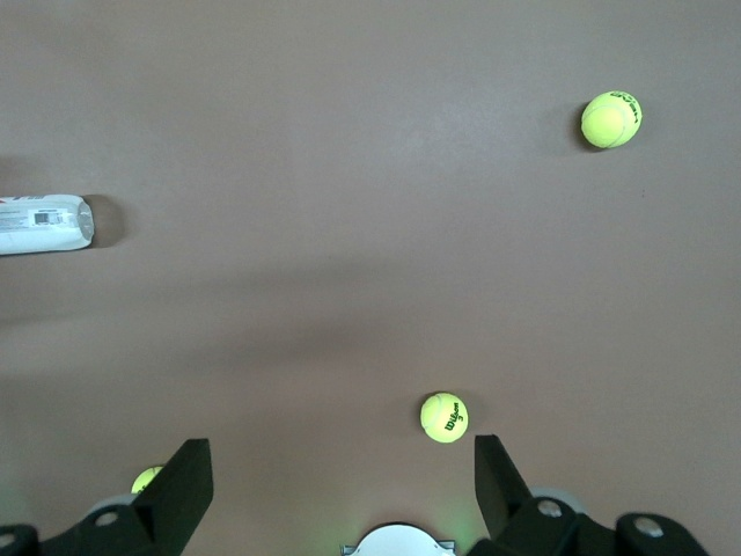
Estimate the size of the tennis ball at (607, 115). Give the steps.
Actual span: about 6.6 cm
Edge pixels: (593, 101), (630, 138)
Apparent span = sqrt((630 - 593)^2 + (138 - 101)^2) = 52 px
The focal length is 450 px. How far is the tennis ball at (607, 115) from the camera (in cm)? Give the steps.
Distance from the camera = focal length * actual span / apparent span = 450 * 6.6 / 52 = 57.1 cm
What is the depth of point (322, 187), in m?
0.62
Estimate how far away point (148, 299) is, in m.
0.66
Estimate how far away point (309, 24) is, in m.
0.57
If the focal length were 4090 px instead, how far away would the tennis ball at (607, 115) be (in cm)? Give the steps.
Distance from the camera = focal length * actual span / apparent span = 4090 * 6.6 / 52 = 519.1 cm
